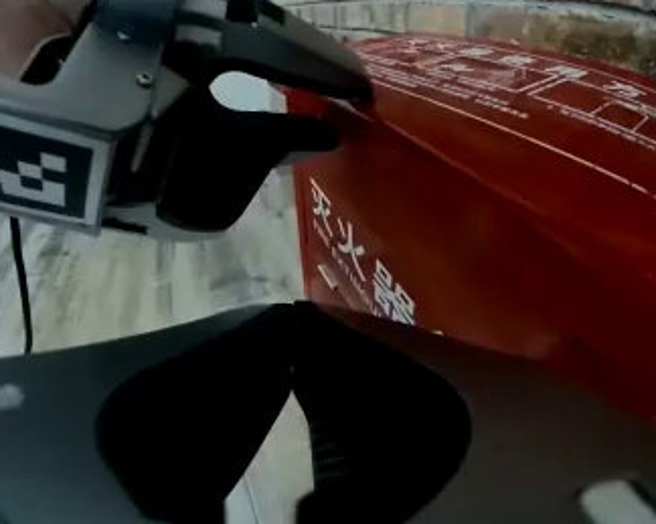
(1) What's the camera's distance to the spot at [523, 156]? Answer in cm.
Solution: ~10 cm
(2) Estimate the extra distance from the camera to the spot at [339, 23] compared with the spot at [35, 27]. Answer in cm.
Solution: ~44 cm
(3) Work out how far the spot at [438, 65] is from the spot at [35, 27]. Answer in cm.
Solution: ~23 cm
